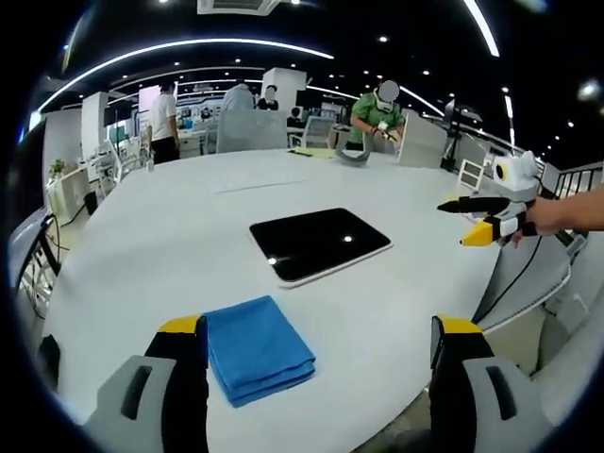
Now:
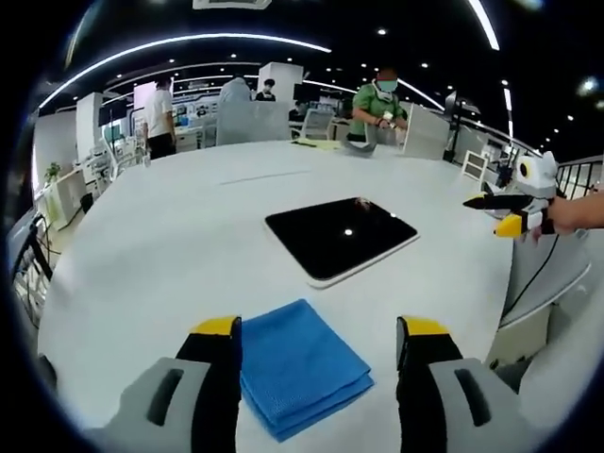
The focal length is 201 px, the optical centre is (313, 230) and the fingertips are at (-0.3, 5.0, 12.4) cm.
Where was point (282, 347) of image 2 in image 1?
[246, 334]
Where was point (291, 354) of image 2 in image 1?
[252, 340]
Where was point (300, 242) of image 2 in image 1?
[277, 248]
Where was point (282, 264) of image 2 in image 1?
[259, 269]
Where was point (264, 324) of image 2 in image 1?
[234, 313]
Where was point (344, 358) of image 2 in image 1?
[293, 346]
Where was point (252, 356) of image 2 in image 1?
[221, 340]
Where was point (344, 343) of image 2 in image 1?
[298, 334]
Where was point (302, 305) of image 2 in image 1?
[267, 300]
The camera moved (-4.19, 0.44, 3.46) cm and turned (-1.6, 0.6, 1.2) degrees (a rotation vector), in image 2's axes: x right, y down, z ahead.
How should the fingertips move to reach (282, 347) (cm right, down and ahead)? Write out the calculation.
Match in image 1: (246, 334)
Lens distortion: too large to triangulate
Estimated depth ≈ 14.0 cm
Right of the camera ≈ -2.5 cm
Down from the camera ≈ 9.4 cm
Offset = (right, down, depth) - fingertips = (-2.5, 9.4, 14.0) - (-0.3, 5.0, 12.4) = (-2.2, 4.4, 1.6) cm
Between the fingers? no
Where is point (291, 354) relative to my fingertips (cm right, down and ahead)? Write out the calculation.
Match in image 1: (252, 340)
Lens distortion: too large to triangulate
Estimated depth ≈ 13.6 cm
Right of the camera ≈ -1.8 cm
Down from the camera ≈ 9.8 cm
Offset = (right, down, depth) - fingertips = (-1.8, 9.8, 13.6) - (-0.3, 5.0, 12.4) = (-1.5, 4.8, 1.2) cm
Between the fingers? no
